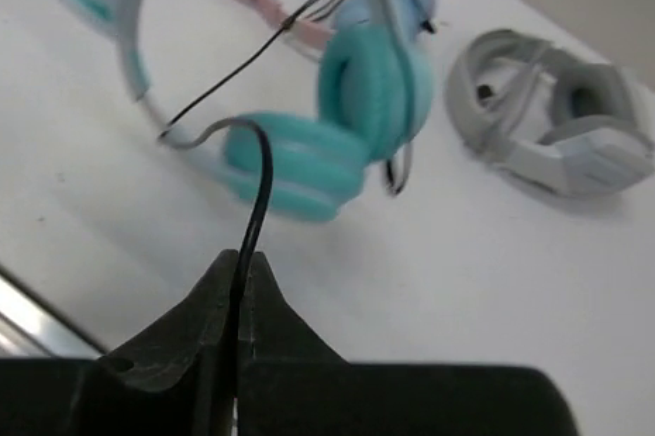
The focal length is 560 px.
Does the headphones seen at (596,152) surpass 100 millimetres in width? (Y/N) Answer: Y
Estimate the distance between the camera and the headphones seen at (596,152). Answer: The depth is 526 millimetres.
